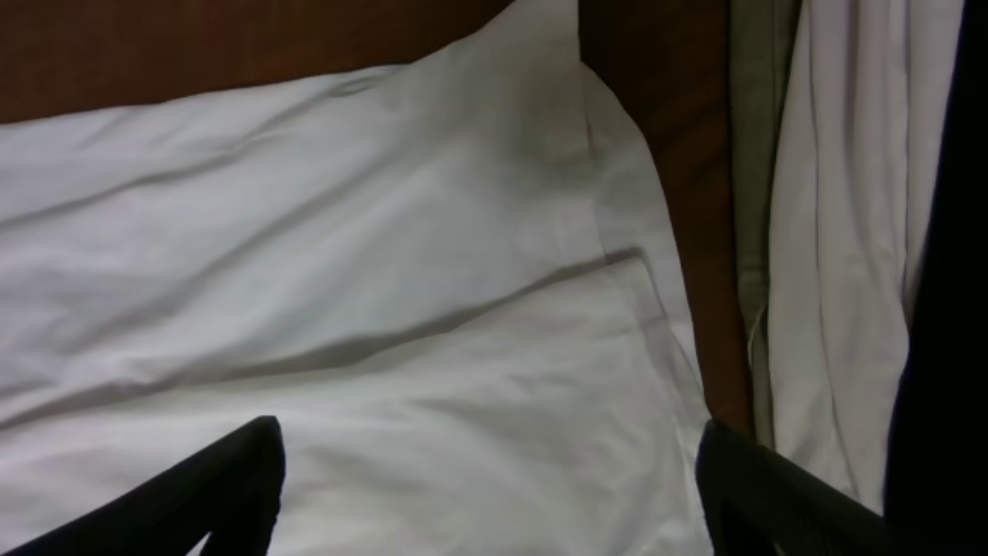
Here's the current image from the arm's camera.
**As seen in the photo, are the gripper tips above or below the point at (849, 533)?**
above

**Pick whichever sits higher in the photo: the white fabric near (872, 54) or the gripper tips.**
the white fabric near (872, 54)

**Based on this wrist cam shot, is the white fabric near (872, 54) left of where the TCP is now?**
no

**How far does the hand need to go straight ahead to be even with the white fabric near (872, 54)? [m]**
0.152

